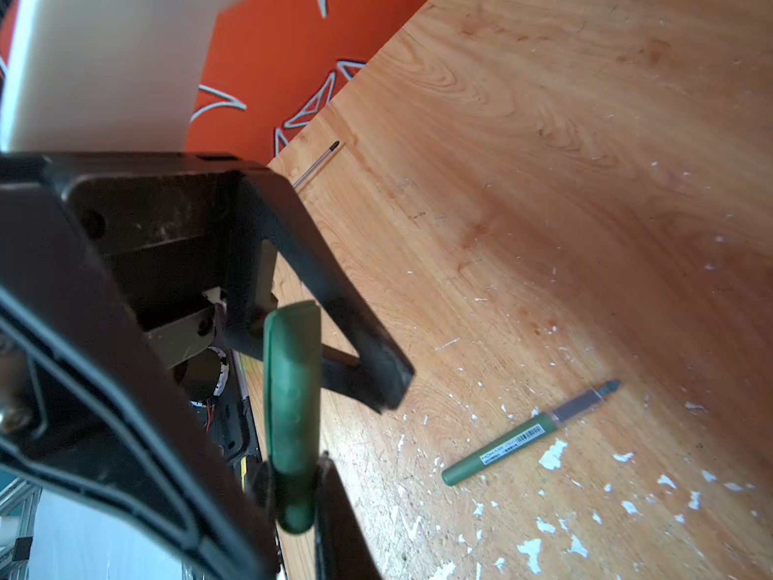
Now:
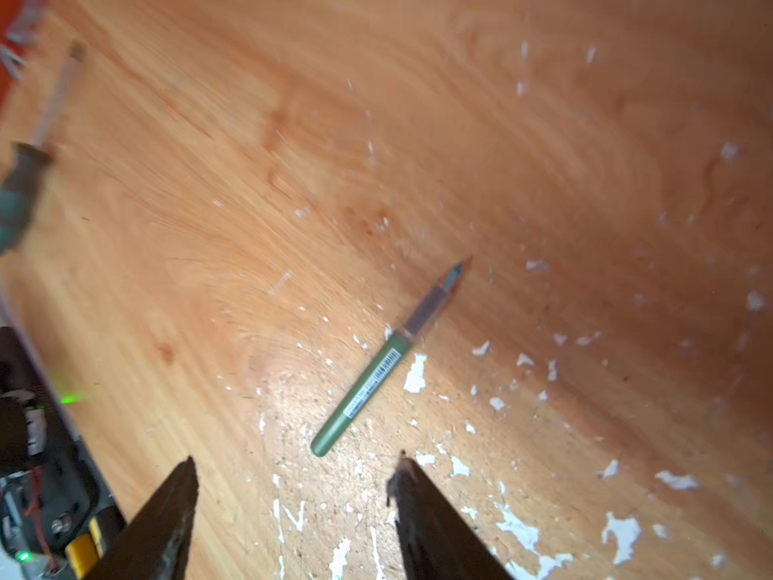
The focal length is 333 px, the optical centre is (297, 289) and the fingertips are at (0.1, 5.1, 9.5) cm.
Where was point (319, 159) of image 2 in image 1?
[506, 266]
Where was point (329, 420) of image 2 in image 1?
[461, 461]
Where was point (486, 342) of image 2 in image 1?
[629, 453]
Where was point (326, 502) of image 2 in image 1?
[441, 526]
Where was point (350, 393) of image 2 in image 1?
[487, 447]
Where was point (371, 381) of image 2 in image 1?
[511, 442]
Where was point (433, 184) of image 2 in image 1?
[606, 314]
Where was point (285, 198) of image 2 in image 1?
[468, 285]
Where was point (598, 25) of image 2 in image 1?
out of view
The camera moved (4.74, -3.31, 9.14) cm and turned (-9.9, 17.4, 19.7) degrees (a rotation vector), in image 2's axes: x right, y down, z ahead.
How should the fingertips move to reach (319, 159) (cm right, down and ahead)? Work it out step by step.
Match in image 1: (506, 266)
Lens distortion: small
Without the rotation = (506, 266) rotated by (9.9, -17.4, -19.7) degrees = (365, 166)
Disparity in x = 365 - 319 = 46 px
Pixels from centre = 365 - 297 = 68 px
Depth = (focal length * move right - pixels from centre * move ahead) / disparity = (333 * 4.74 - 68 * 9.14) / 46 = (1578.42 - 621.52) / 46 = 956.9 / 46 = 20.8 cm
Right of the camera: about 1.4 cm
Down from the camera: about -7.6 cm
Offset = (right, down, depth) - fingertips = (1.4, -7.6, 20.8) - (0.1, 5.1, 9.5) = (1.3, -12.7, 11.3) cm
Between the fingers? no
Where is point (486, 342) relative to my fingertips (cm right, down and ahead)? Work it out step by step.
Match in image 1: (629, 453)
Lens distortion: small, but non-square pixels can throw off triangulation
Depth by eye: about 16.2 cm
Right of the camera: about 9.3 cm
Down from the camera: about 2.4 cm
Offset = (right, down, depth) - fingertips = (9.3, 2.4, 16.2) - (0.1, 5.1, 9.5) = (9.2, -2.7, 6.7) cm
Between the fingers? no
